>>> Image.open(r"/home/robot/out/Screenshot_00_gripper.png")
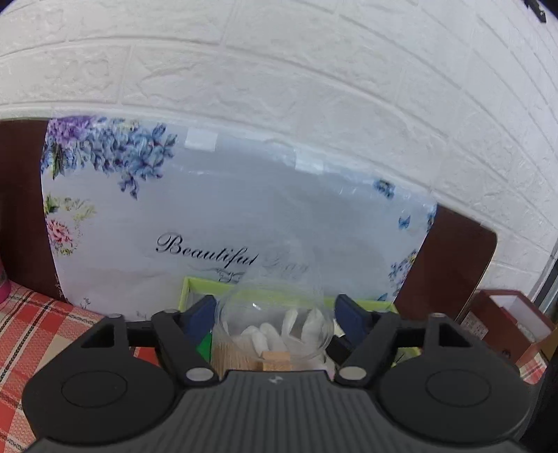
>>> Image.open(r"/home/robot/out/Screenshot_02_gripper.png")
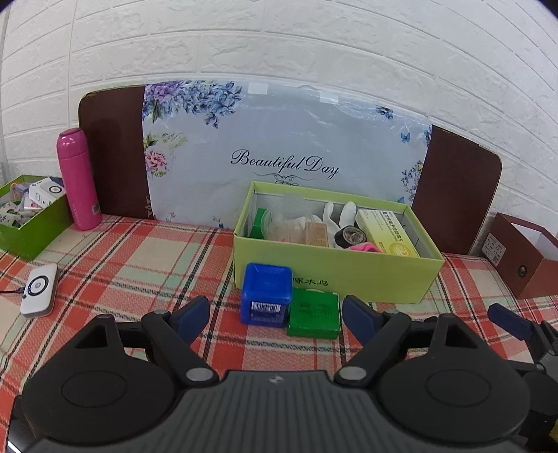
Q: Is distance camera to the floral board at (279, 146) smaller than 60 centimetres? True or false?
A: True
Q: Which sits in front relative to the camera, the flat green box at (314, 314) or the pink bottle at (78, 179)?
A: The flat green box
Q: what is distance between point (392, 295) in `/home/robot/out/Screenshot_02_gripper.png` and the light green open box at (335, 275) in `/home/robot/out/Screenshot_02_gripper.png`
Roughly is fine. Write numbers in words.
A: Ten centimetres
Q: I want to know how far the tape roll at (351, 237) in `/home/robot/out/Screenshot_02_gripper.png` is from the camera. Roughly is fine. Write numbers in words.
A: Thirty-six centimetres
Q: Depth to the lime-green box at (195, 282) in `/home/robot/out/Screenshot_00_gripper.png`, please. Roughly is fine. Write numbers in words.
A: Twenty-nine centimetres
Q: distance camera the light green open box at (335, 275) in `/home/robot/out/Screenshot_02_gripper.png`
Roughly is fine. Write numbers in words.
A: Thirty-two centimetres
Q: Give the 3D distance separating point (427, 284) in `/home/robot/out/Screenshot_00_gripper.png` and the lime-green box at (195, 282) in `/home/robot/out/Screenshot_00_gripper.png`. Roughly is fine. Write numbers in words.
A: Thirty-four centimetres
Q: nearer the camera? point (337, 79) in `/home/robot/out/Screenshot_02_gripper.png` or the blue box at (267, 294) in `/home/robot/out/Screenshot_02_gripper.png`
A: The blue box at (267, 294) in `/home/robot/out/Screenshot_02_gripper.png`
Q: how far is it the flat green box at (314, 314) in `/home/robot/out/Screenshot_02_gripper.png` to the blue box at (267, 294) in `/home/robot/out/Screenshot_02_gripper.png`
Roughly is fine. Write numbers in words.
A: Seven centimetres
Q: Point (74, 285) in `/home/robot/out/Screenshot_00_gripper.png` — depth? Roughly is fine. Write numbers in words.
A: Twenty-seven centimetres
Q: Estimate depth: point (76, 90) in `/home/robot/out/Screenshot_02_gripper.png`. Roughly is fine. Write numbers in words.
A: Thirty-four centimetres
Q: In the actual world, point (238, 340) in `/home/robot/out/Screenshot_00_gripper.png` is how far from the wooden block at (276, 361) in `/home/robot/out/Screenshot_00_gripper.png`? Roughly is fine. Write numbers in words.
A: Six centimetres
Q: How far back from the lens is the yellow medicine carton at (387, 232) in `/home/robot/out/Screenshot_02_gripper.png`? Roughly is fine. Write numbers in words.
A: Thirty-six centimetres
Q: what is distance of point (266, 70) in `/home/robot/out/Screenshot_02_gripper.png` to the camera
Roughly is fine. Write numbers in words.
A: Thirty-five centimetres
